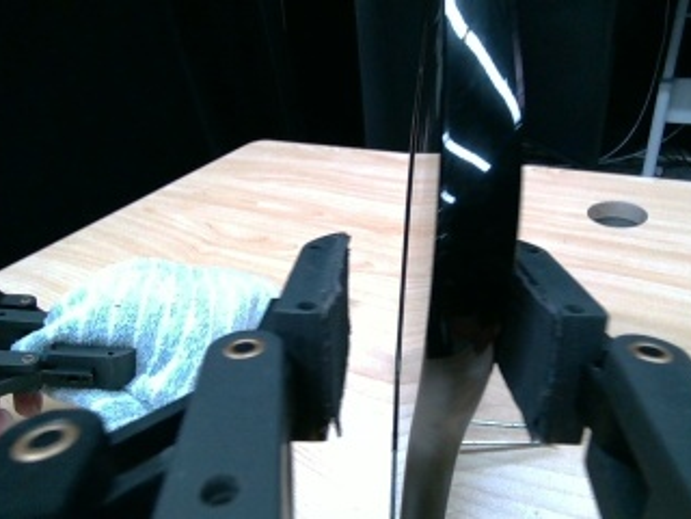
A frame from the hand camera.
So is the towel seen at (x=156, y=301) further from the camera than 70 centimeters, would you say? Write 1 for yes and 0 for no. 0
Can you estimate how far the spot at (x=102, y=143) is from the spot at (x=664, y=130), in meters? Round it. 1.78 meters
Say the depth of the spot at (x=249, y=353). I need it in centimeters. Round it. 7 centimeters
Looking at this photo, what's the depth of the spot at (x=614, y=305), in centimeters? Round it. 31 centimeters
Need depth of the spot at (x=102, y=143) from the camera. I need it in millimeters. 1140 millimeters
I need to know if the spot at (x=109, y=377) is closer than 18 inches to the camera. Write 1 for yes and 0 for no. 1
